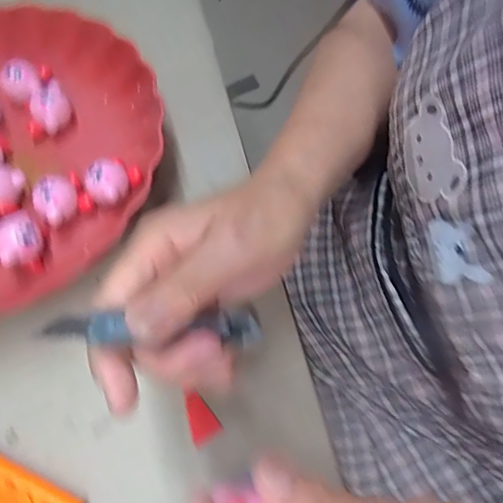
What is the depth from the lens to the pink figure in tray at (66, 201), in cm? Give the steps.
Edges: (34, 209), (81, 185)
Real size across the line of sight ≈ 3.6 cm
Size in pixels = √((81 - 34)² + (209 - 185)²) = 53 px
Focal length ≈ 470 px
Depth = focal length · real size / size in pixels = 470 · 3.6 / 53 = 31.9 cm
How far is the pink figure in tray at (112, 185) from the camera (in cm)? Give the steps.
Edges: (83, 181), (141, 181)
Real size across the line of sight ≈ 4.1 cm
Size in pixels = 141 - 83 = 58 px
Depth = focal length · real size / size in pixels = 470 · 4.1 / 58 = 33.2 cm
